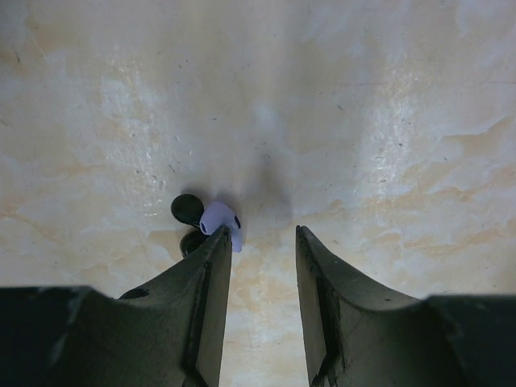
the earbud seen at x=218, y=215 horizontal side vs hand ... Left
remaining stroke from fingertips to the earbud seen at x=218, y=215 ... 0.8 cm
